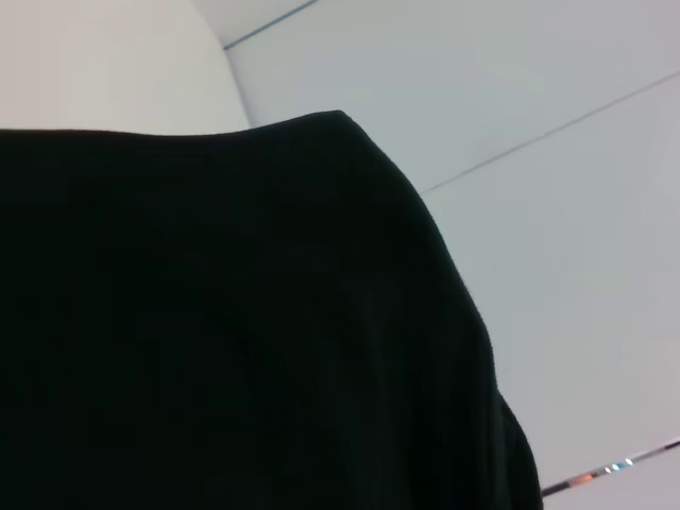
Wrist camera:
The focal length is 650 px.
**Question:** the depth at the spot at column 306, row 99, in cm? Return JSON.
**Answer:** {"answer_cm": 86.5}

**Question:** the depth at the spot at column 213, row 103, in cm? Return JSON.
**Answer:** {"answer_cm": 76.5}

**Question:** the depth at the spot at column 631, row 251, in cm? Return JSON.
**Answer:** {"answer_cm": 65.9}

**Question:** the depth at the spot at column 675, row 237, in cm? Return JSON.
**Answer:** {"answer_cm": 64.9}

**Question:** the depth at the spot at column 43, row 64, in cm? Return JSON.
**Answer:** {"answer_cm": 40.8}

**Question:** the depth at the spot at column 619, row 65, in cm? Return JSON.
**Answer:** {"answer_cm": 72.5}

